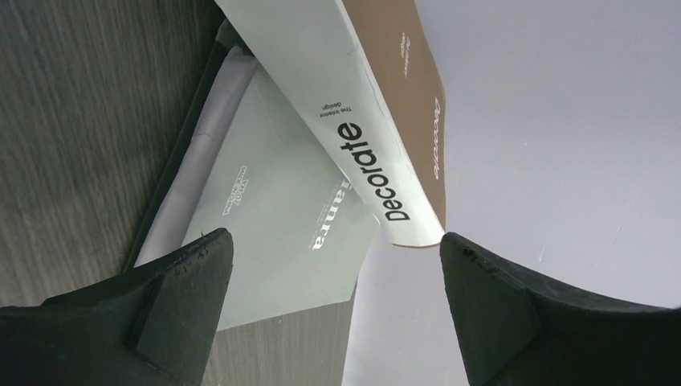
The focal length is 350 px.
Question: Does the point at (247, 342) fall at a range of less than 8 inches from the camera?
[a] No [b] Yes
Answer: a

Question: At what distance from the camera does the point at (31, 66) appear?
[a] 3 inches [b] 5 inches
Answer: b

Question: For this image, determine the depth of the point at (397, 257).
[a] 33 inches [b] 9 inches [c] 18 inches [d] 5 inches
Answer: c

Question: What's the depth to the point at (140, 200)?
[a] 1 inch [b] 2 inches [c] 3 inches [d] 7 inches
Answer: d

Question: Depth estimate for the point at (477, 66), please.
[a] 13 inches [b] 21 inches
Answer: a

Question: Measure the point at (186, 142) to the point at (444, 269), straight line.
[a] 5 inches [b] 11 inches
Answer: a

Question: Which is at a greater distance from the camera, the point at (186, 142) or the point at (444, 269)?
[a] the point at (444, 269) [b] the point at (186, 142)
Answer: b

